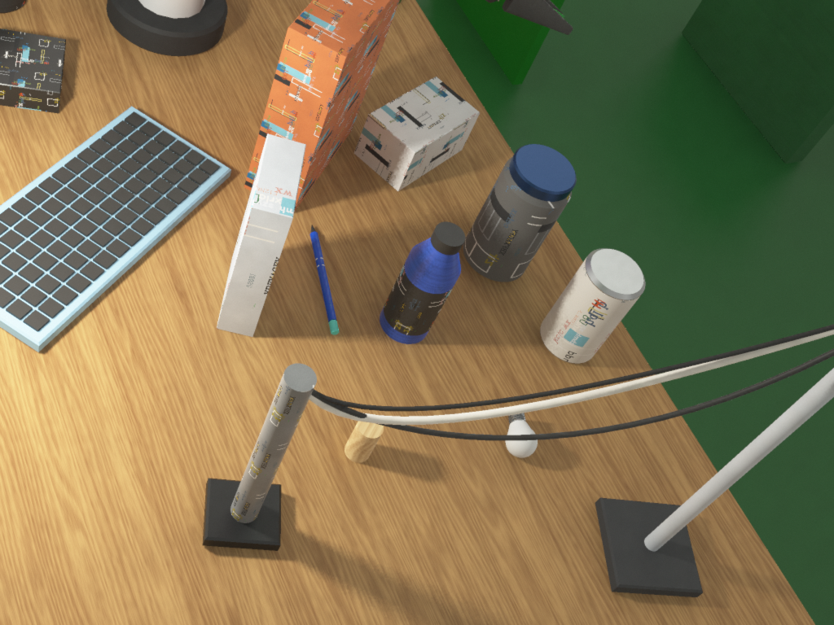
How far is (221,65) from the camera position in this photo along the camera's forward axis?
1.228 meters

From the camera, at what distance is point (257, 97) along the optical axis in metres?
1.216

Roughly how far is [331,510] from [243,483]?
0.379 ft

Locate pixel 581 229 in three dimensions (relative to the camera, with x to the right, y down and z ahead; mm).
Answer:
(414, -209, 2643)

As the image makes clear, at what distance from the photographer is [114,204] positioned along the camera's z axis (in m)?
1.032

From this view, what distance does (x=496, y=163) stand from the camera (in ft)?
4.196

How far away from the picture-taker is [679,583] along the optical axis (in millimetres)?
978

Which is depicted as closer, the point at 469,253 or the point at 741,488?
the point at 469,253

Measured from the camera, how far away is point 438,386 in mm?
1046

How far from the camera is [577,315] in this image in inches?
41.96

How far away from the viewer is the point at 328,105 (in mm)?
1006

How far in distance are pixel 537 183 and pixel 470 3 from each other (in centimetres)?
210.7

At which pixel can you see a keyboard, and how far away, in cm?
[94, 220], 101.3 cm

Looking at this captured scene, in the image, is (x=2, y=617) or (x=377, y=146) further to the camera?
(x=377, y=146)

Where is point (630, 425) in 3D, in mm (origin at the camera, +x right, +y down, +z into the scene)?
(165, 87, 810)

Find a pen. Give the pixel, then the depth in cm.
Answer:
(324, 281), 107.0 cm

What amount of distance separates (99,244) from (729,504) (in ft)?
2.231

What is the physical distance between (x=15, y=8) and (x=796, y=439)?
1948 mm

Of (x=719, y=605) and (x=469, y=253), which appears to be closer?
(x=719, y=605)
